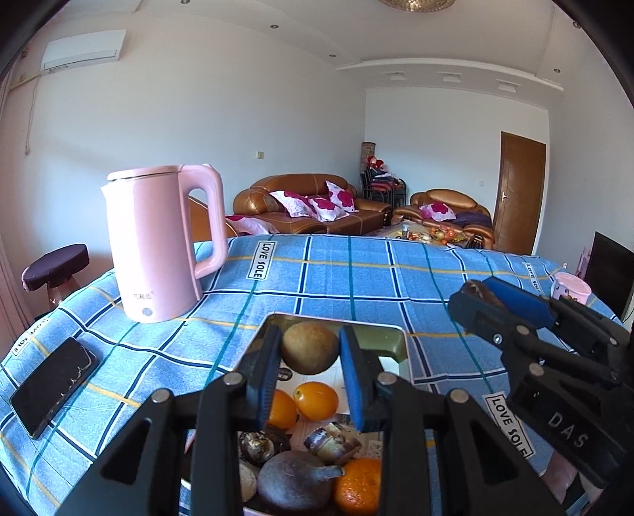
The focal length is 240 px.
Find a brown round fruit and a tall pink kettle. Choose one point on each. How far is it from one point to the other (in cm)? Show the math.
Brown round fruit: pixel (309, 346), depth ~ 10.5 cm
Tall pink kettle: pixel (157, 269), depth ~ 28.1 cm
Difference across the image ~ 20.9 cm
Depth difference = 28.1 - 10.5 = 17.6 cm
Straight-line distance = sqrt(difference across the image**2 + depth difference**2) = sqrt(20.9**2 + 17.6**2) = 27.3 cm
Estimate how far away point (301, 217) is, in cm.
221.7
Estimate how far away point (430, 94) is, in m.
3.038
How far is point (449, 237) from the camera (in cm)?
176.6
